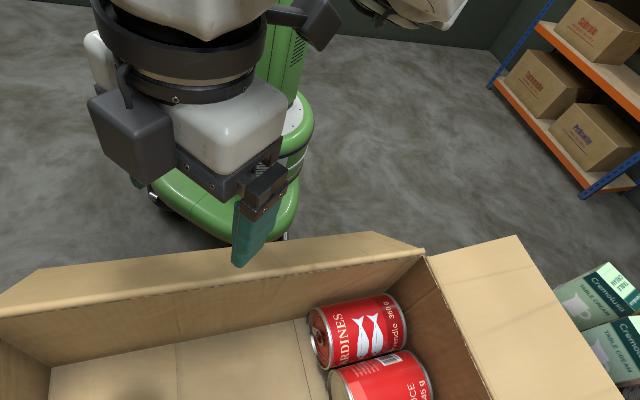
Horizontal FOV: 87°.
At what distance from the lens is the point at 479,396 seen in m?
0.320

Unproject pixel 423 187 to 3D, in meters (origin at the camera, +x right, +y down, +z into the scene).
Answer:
(0.540, -0.065, 1.764)

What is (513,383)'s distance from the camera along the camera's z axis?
316 millimetres

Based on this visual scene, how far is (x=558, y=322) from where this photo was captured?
34.8 cm

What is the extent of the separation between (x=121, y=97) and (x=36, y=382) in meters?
0.342

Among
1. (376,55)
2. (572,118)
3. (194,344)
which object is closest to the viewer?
(194,344)

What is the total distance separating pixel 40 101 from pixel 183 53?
5.996 feet

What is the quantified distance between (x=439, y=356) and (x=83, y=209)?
132.6 cm

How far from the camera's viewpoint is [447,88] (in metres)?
2.460

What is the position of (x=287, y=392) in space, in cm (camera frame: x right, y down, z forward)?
(-3.9, 23.3, 40.9)

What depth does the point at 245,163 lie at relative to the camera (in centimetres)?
17.7

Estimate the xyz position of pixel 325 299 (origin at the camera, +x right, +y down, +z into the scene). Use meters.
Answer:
(0.007, 0.125, 0.424)

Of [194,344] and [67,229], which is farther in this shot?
[67,229]

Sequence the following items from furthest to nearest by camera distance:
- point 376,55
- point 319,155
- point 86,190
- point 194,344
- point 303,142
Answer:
point 376,55 > point 319,155 > point 86,190 > point 303,142 > point 194,344

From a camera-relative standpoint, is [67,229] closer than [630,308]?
No

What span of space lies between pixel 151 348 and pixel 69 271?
0.129 meters

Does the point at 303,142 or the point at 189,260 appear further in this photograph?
the point at 303,142

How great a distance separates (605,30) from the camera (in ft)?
6.281

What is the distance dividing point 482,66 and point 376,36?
95.3 centimetres

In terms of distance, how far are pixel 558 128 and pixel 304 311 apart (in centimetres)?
242.1

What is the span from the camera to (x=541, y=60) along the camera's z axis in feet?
7.433

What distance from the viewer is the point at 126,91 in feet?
0.472

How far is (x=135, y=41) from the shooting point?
12.3 cm
